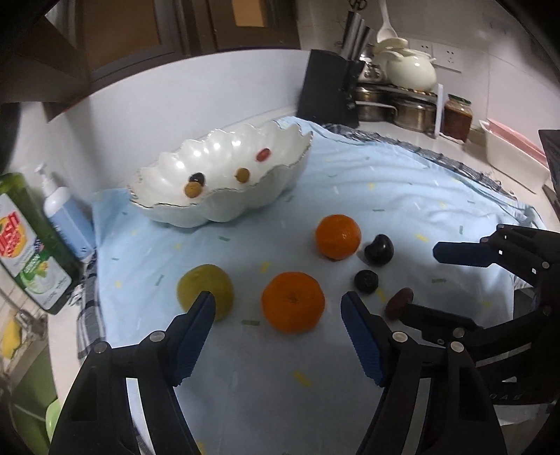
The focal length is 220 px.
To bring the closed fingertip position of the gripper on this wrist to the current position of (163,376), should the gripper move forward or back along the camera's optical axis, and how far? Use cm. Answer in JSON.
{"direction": "back", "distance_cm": 7.9}

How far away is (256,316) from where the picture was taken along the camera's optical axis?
170mm

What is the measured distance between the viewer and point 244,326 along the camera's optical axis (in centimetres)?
16.4

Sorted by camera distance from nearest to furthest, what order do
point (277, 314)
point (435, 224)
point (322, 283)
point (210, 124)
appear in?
1. point (277, 314)
2. point (322, 283)
3. point (435, 224)
4. point (210, 124)

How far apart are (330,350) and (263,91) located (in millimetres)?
570

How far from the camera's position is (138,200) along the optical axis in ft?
0.767

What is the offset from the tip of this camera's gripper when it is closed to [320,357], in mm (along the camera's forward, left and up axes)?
(7, -32, -52)

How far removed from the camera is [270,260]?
8.37 inches

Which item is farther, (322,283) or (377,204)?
(377,204)

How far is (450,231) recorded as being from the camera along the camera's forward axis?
7.82 inches

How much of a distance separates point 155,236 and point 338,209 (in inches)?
9.77

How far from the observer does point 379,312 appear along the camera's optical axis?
0.154 metres

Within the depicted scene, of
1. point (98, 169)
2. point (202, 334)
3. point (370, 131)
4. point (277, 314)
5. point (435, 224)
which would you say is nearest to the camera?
point (202, 334)

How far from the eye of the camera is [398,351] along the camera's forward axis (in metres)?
0.063

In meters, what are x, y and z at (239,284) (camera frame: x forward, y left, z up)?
(0.196, 0.035, -0.043)

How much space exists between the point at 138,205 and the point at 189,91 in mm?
287

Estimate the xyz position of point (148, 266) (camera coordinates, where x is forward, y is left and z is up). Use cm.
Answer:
(22.6, 15.6, -3.5)

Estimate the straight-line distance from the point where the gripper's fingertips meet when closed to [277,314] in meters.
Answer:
0.020

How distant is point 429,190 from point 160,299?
0.379 metres

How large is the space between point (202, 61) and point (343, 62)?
0.310 metres

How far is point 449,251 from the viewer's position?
0.432ft

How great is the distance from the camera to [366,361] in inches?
2.88

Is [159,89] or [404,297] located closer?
[404,297]

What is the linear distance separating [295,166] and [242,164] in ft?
0.563

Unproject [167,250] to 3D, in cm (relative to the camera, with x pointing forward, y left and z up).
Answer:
(24.3, 13.7, -1.5)

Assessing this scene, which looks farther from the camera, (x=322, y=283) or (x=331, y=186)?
(x=331, y=186)

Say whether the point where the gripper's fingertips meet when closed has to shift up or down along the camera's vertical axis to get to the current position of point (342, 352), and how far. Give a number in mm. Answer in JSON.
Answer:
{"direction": "down", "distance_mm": 49}
